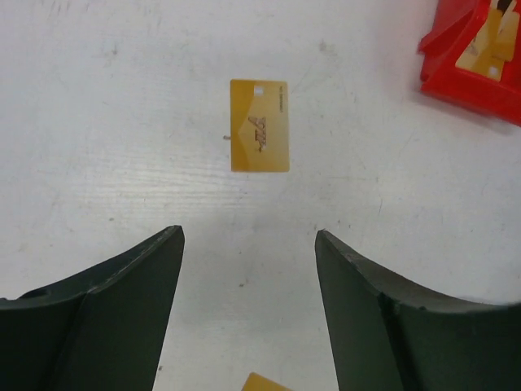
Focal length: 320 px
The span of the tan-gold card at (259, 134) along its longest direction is 84 mm.
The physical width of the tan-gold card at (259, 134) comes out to 53 mm.
